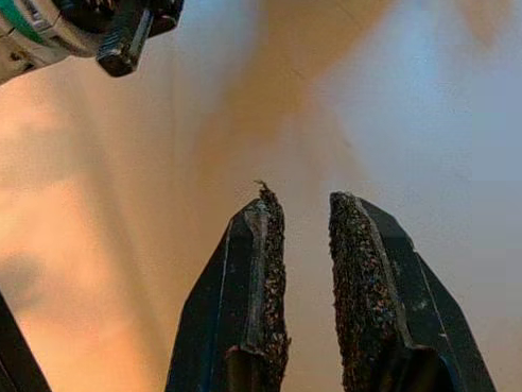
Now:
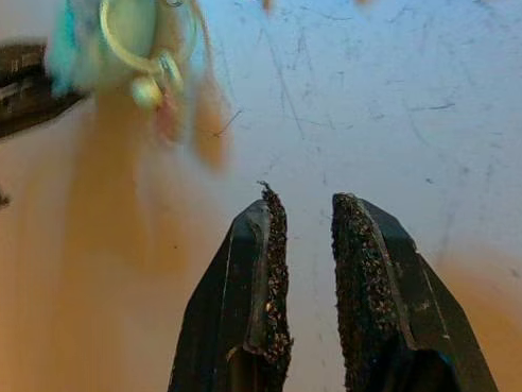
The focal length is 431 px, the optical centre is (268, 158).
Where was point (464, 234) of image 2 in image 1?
out of view
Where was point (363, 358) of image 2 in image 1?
on the gripper
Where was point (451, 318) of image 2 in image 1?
on the gripper
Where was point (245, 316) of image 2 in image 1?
on the gripper
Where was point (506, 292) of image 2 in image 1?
out of view
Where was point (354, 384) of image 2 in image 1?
on the gripper
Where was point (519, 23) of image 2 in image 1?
out of view
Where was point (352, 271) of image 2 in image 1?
on the gripper
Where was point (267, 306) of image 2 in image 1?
on the gripper
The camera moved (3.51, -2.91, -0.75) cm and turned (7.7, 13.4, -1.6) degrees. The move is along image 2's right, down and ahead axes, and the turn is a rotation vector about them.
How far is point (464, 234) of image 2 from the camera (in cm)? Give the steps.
Match in image 1: out of view, so can't triangulate
Estimated depth ≈ 13.2 cm
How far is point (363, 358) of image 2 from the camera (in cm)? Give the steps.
Match in image 1: it moves with the camera, so can't triangulate
Estimated depth ≈ 7.5 cm
